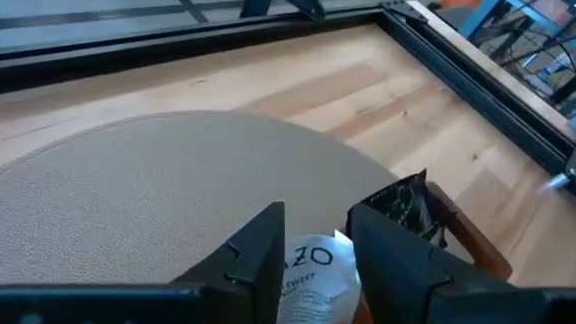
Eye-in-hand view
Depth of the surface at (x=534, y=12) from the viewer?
approx. 1128 mm

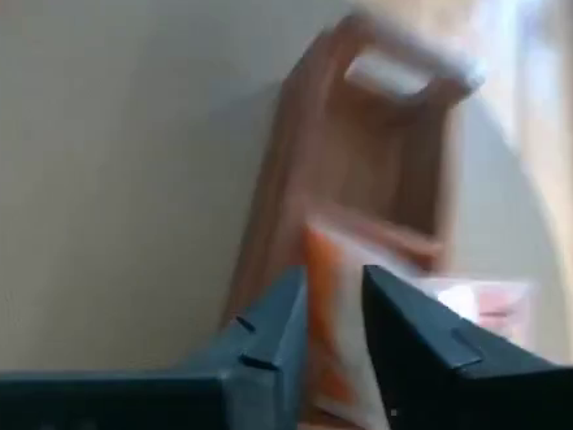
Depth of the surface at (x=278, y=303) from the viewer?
approx. 79 mm

